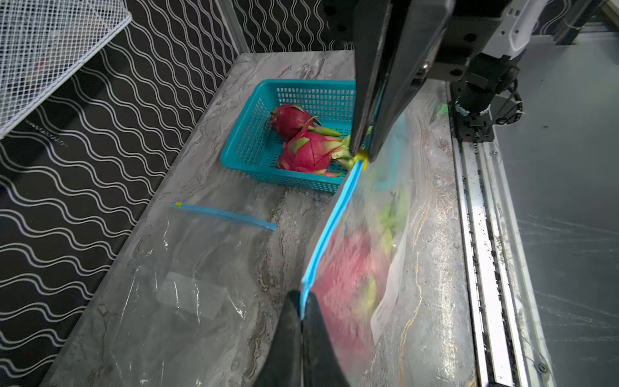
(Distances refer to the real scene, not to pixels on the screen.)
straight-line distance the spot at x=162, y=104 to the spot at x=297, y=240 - 512 millimeters
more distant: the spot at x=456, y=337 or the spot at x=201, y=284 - the spot at x=201, y=284
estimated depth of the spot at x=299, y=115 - 513 millimeters
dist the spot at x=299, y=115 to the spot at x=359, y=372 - 470 millimeters
